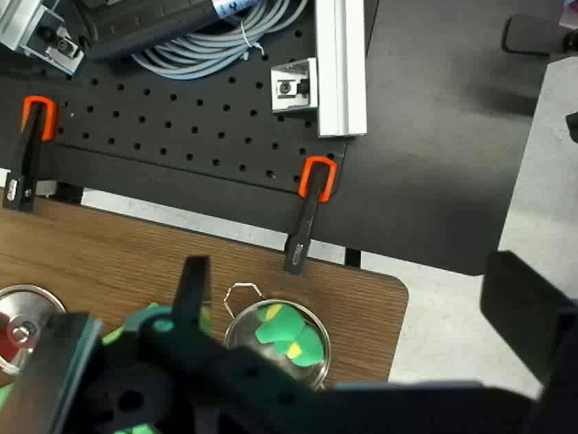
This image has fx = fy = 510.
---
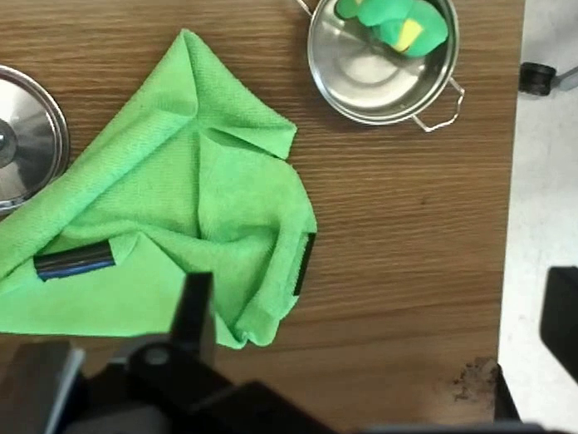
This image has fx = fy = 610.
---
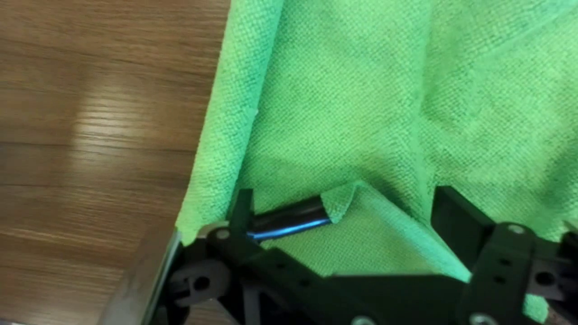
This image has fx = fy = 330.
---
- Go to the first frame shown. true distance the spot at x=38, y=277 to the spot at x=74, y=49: 22.4 centimeters
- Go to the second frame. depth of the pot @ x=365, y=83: 40.7 centimeters
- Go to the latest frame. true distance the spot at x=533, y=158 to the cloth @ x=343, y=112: 9.6 centimeters
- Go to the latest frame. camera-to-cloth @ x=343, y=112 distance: 17.0 centimeters
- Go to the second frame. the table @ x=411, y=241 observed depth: 44.8 centimeters
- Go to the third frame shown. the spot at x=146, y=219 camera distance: 22.0 centimeters
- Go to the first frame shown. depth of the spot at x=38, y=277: 49.6 centimeters
